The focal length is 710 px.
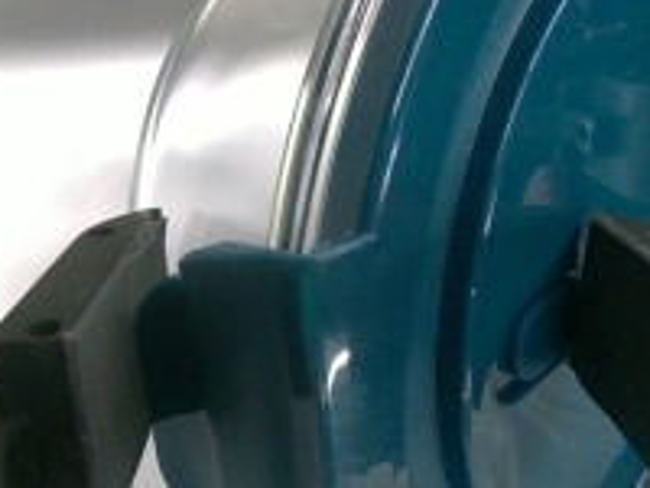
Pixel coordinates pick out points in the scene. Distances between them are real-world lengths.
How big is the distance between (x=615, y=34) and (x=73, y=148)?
0.400ft

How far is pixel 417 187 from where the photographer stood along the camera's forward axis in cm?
8.0

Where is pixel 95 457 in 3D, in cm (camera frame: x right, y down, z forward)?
(-2.4, 2.3, 7.4)

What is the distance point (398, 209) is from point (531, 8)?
0.122 feet

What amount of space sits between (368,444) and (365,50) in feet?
0.145

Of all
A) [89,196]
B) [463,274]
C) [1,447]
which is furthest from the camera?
[89,196]

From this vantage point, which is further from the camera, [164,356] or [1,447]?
[164,356]

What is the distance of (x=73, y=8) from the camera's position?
0.590 ft

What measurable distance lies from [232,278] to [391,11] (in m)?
0.035

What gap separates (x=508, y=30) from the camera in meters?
0.090

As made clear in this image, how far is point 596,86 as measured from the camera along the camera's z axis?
106 millimetres

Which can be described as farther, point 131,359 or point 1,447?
point 131,359

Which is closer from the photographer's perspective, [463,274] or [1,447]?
[1,447]

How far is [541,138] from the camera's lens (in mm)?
97

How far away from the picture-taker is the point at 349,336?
2.89 inches

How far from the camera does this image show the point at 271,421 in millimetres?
74

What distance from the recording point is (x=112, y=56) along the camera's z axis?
0.184 m

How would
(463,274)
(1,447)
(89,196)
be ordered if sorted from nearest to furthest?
1. (1,447)
2. (463,274)
3. (89,196)

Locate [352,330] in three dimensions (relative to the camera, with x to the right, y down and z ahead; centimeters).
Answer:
(0.3, 0.9, 7.4)

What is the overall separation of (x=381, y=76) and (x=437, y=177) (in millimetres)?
13

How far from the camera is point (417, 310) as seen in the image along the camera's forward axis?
0.274ft

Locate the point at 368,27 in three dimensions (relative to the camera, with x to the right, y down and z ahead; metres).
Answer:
(0.005, -0.024, 0.081)

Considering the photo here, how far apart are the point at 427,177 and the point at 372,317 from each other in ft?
0.058
